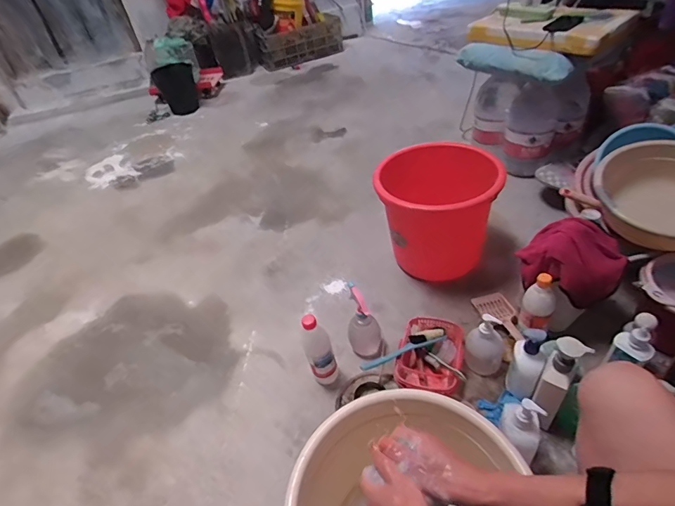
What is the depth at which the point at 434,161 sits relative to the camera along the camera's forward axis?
114.8 centimetres

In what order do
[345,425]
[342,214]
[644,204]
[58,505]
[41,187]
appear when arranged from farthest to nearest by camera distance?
[41,187]
[342,214]
[644,204]
[58,505]
[345,425]

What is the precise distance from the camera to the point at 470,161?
1.148 m

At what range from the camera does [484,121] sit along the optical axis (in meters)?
1.590

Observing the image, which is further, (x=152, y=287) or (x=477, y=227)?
(x=152, y=287)

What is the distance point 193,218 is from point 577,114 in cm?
150.5

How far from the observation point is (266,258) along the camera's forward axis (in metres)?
1.390

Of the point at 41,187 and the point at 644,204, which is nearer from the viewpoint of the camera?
the point at 644,204

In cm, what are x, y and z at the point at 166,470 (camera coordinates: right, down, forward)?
(-37.7, 47.9, 90.4)

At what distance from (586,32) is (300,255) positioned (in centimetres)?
112.1

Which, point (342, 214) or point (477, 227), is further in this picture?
point (342, 214)

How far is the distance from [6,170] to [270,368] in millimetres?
2043

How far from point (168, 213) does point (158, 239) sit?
15.6cm

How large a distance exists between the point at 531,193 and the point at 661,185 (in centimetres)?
41.6

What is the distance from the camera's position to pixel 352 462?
84.0 cm

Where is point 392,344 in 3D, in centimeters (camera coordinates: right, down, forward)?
(15.1, 24.9, 112.6)

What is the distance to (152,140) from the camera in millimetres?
2242

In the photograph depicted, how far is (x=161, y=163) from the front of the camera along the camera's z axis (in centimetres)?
208.4

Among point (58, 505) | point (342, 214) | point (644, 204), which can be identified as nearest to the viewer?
point (58, 505)

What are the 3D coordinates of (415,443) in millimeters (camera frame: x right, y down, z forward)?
(93, 226, 486)

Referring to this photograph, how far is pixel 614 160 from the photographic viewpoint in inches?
40.46

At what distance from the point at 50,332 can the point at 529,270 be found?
1.389 metres

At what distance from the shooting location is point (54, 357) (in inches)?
47.35
